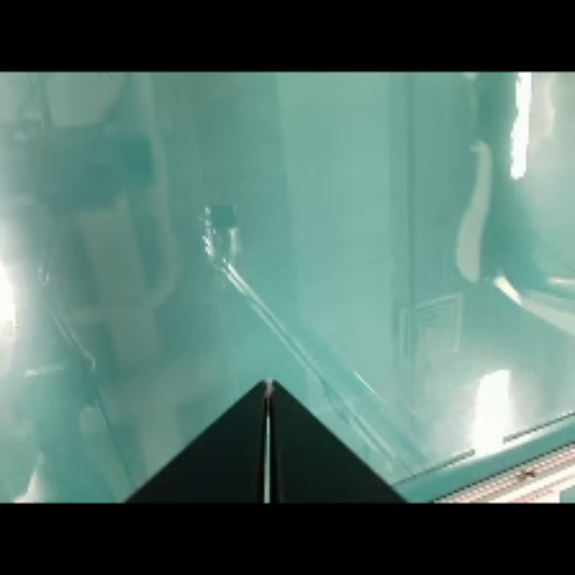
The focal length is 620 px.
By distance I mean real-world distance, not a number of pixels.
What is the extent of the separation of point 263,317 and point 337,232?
57 mm

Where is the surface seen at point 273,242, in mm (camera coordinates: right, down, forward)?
(3, -27, 300)

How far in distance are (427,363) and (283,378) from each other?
0.09 m

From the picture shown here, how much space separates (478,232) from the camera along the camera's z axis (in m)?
0.34

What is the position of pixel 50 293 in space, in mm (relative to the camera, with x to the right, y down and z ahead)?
(-96, -2, 272)

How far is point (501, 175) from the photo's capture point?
333 mm

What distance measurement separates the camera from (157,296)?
0.29 meters

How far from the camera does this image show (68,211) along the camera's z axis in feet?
0.85

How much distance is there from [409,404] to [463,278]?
86 mm

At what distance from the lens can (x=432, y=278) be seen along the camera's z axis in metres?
0.35

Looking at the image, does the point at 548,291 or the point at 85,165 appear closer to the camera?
the point at 85,165

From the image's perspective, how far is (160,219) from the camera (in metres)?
0.28

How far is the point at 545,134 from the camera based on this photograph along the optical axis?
0.33 metres

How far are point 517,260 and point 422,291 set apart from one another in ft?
0.21

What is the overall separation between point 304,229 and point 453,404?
17.2cm

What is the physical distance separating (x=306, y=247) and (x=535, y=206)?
14.2cm

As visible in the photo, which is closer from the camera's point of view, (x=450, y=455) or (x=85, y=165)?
(x=85, y=165)

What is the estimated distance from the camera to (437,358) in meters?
0.38

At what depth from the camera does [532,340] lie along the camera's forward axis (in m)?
0.40

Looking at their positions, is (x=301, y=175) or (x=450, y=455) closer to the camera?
(x=301, y=175)

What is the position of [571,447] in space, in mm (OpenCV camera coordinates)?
(227, 113, 461)
